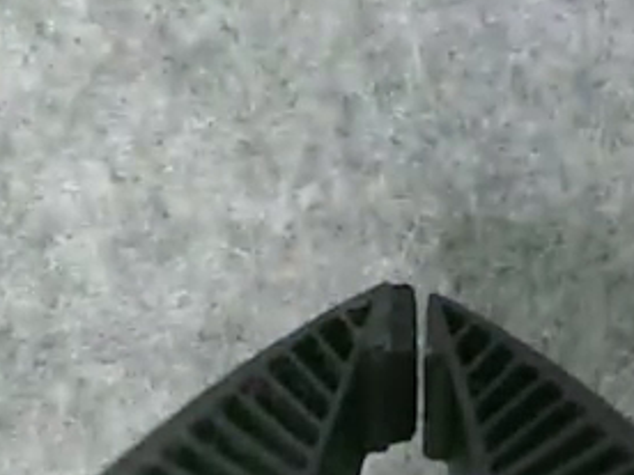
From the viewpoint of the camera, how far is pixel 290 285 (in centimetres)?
14.4

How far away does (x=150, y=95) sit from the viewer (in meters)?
0.149

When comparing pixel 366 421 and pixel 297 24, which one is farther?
pixel 297 24

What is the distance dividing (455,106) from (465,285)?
0.080 ft

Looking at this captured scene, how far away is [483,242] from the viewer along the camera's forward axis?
0.454 feet

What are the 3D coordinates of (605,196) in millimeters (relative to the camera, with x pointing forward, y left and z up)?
(135, -38, 5)

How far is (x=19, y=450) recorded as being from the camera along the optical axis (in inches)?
5.96

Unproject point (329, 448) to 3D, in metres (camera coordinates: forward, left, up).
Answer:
(0.103, -0.001, -0.020)

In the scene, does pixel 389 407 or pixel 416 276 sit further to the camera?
pixel 416 276

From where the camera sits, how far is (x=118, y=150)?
0.149m

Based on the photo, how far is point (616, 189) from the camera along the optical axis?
13.5 cm

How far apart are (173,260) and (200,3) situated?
1.41 inches

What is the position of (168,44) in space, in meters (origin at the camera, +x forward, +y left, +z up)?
(0.148, 0.020, 0.027)

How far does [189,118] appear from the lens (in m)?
0.147

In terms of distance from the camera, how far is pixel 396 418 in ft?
0.393

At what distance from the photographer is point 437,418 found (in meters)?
0.116

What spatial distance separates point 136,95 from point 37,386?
4.2 cm

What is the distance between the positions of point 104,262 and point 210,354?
19 millimetres

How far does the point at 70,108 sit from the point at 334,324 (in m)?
0.055
